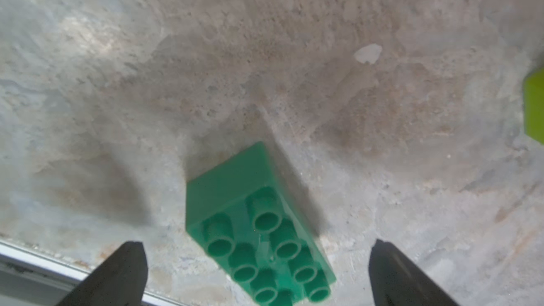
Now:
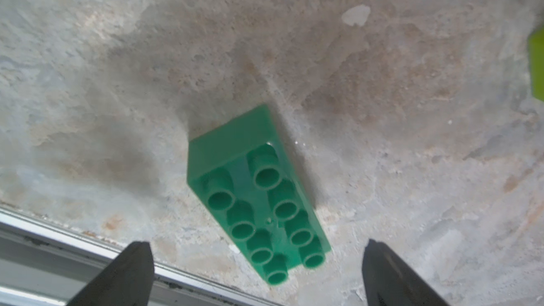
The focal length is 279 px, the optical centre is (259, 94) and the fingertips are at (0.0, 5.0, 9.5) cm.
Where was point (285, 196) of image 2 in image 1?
[286, 236]
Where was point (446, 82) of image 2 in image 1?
[448, 118]
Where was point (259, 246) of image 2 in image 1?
[263, 286]
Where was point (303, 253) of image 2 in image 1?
[308, 289]
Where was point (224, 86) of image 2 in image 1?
[235, 117]
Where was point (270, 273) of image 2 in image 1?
out of view
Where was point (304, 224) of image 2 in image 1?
[307, 260]
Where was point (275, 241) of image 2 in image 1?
[278, 277]
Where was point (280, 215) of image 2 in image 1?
[281, 256]
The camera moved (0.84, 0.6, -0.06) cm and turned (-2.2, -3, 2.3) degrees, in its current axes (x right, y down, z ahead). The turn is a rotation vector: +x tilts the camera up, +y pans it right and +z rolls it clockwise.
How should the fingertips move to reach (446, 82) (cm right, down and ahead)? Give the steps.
In image 1: (448, 118)
Lens distortion: small
With the camera's turn undone = (448, 118) rotated by (2.2, 3, -2.3) degrees = (470, 100)
Shift in x = 470 - 446 = 24 px
Pixels from centre = 470 - 259 = 211 px
Depth = (focal length * move right - pixels from centre * move ahead) / shift = (279 * 0.84 - 211 * (-0.06)) / 24 = (234.36 - (-12.66)) / 24 = 247.02 / 24 = 10.3 cm
Right of the camera = (x - centre x) * depth / focal length = (446 - 259) * 10.3 / 279 = 6.9 cm
Down from the camera = (y - centre y) * depth / focal length = (82 - 94) * 10.3 / 279 = -0.4 cm
Offset = (right, down, depth) - fingertips = (6.9, -0.4, 10.3) - (0.0, 5.0, 9.5) = (6.9, -5.4, 0.8) cm
Between the fingers? no
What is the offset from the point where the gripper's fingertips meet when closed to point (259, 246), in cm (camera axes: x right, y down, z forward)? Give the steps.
In image 1: (263, 286)
Lens distortion: small
With the camera's turn undone = (263, 286) rotated by (2.2, 3, -2.3) degrees = (285, 271)
Shift in x = 285 - 259 = 26 px
Pixels from centre = 285 - 259 = 26 px
Depth = (focal length * move right - pixels from centre * move ahead) / shift = (279 * 0.84 - 26 * (-0.06)) / 26 = (234.36 - (-1.56)) / 26 = 235.92 / 26 = 9.1 cm
Right of the camera ≈ 0.0 cm
Down from the camera ≈ 4.6 cm
Offset = (right, down, depth) - fingertips = (0.0, 4.6, 9.1) - (0.0, 5.0, 9.5) = (0.0, -0.4, -0.4) cm
Between the fingers? yes
